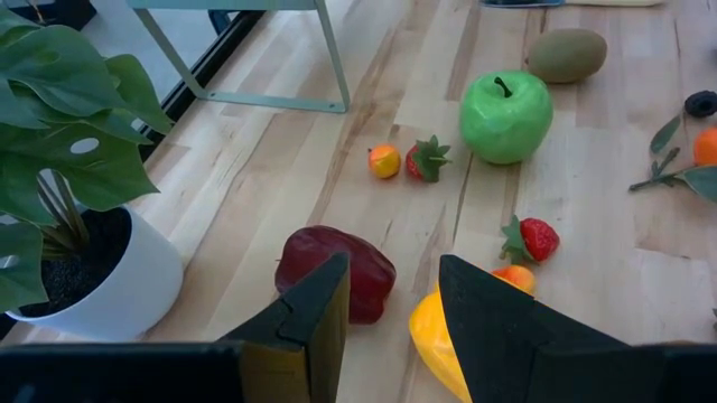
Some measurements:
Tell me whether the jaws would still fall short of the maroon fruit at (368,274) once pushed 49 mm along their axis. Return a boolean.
true
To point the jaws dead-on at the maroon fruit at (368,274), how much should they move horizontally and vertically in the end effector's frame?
6 mm left, 72 mm down
